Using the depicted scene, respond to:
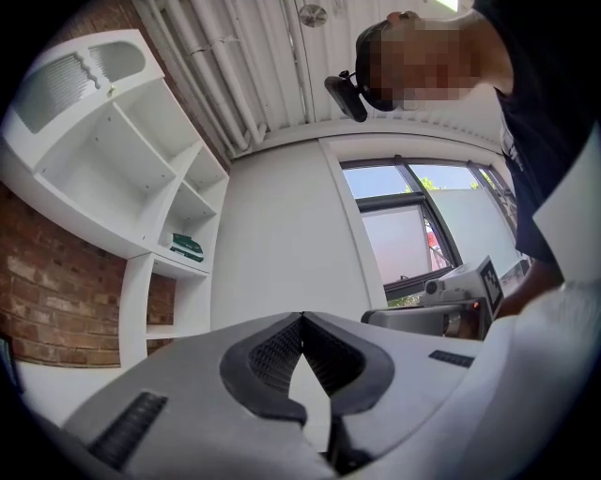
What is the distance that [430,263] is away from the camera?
1174 mm

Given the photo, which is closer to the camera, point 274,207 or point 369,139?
point 274,207

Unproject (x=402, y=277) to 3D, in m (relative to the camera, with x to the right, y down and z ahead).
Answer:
(0.979, 0.366, 1.183)

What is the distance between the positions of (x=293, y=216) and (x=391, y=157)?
5.755 feet

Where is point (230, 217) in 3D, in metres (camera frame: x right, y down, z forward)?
(-0.629, -0.200, 1.172)

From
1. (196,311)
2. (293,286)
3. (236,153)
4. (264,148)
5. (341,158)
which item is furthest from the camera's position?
(341,158)

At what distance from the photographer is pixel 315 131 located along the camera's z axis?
1.40 meters

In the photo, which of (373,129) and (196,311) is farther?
(373,129)

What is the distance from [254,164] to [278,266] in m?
1.24

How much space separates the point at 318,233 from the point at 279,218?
0.33 m

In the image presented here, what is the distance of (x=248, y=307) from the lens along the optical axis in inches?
32.40

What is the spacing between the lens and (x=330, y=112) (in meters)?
1.37

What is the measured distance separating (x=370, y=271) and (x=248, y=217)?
992 millimetres

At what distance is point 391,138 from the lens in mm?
1386

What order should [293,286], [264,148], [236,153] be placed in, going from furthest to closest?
[264,148] → [236,153] → [293,286]

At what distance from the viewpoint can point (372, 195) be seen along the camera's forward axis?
1.49m

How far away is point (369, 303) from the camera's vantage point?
0.73 metres

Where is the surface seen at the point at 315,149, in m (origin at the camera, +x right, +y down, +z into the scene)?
(0.151, -1.010, 1.426)

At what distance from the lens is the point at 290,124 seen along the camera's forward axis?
147.4cm

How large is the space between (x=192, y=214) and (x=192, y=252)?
297 mm

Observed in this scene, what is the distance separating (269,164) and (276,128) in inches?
23.21

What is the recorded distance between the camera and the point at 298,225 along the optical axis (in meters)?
1.02

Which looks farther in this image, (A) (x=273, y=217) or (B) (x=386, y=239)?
(B) (x=386, y=239)
